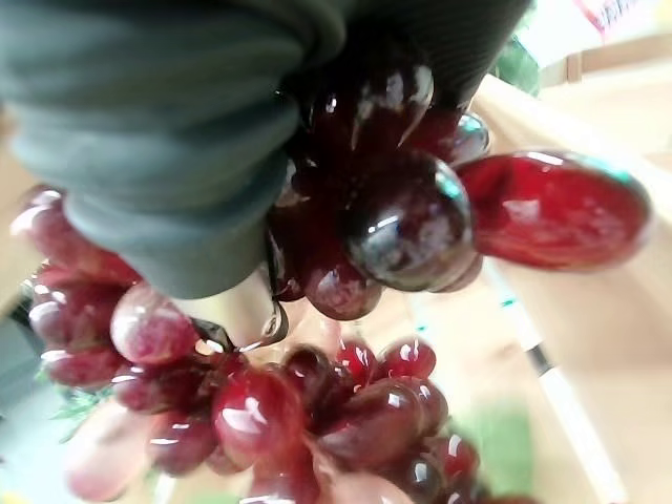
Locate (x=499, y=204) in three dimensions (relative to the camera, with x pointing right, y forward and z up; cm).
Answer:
(3.7, 6.8, 1.3)

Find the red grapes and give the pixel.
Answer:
(399, 221)

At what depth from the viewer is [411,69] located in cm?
6.1

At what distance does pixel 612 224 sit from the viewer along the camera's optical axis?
0.062 meters

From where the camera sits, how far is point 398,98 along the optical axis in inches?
2.41

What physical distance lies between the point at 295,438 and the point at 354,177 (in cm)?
6.2

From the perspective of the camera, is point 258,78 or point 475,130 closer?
point 258,78

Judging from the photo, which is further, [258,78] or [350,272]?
[350,272]

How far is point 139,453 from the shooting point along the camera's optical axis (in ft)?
0.299

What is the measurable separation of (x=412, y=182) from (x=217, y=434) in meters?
0.074

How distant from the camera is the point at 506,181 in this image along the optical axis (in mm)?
68

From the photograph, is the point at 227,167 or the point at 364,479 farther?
the point at 364,479

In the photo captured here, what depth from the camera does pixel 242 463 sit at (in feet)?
0.254

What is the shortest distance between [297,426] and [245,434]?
0.013m

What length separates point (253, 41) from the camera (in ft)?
0.143

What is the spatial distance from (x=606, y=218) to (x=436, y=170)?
1.29 inches

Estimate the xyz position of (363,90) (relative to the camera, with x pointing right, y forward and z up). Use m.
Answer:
(0.008, 0.061, 0.032)

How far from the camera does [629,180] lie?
64 millimetres
